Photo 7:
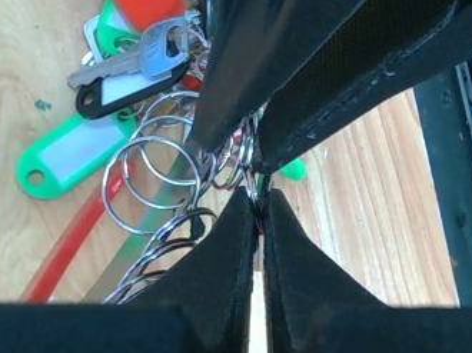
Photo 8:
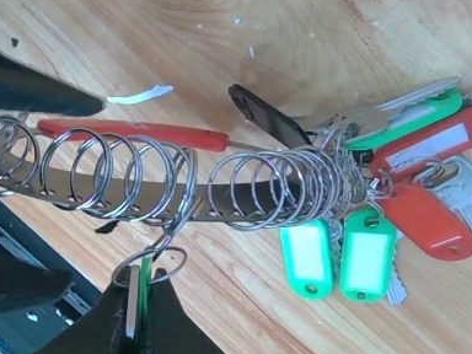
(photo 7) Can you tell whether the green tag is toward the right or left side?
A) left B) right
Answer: A) left
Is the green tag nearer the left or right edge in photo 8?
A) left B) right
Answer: B) right
